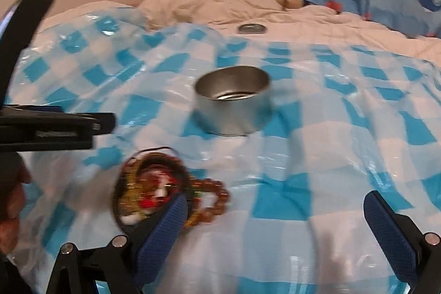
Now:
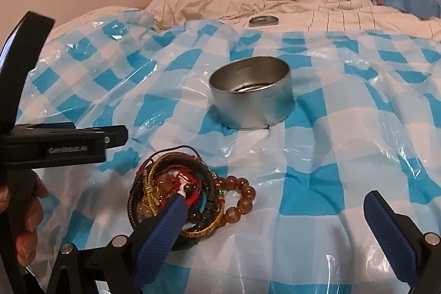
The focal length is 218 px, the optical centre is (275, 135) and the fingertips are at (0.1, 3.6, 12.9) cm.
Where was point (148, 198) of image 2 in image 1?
[130, 194]
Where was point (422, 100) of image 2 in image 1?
[397, 117]
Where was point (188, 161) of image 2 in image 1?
[169, 161]
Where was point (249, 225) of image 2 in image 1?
[223, 225]
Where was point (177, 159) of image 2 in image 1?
[159, 159]
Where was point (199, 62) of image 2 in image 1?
[185, 67]
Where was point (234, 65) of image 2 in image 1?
[218, 72]
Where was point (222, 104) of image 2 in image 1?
[204, 110]
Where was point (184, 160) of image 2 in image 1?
[165, 160]
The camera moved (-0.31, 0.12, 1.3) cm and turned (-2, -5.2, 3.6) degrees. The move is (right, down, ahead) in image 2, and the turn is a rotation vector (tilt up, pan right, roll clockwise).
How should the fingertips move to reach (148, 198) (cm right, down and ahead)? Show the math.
Match in image 1: (130, 194)
Lens distortion: too large to triangulate
Depth ≈ 14.4 cm
Right of the camera ≈ -9.9 cm
Down from the camera ≈ 4.9 cm
From the fingertips = (right, down, depth) - fingertips = (-9.9, 4.9, 14.4) - (0.1, 3.6, 12.9) = (-10.0, 1.3, 1.5) cm
Between the fingers? no
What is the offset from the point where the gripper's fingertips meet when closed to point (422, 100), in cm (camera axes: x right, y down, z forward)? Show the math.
Match in image 1: (397, 117)
Lens distortion: too large to triangulate
Depth ≈ 23.3 cm
Right of the camera ≈ 19.0 cm
Down from the camera ≈ -4.5 cm
From the fingertips = (right, down, depth) - fingertips = (19.0, -4.5, 23.3) - (0.1, 3.6, 12.9) = (18.9, -8.1, 10.4) cm
Between the fingers? no
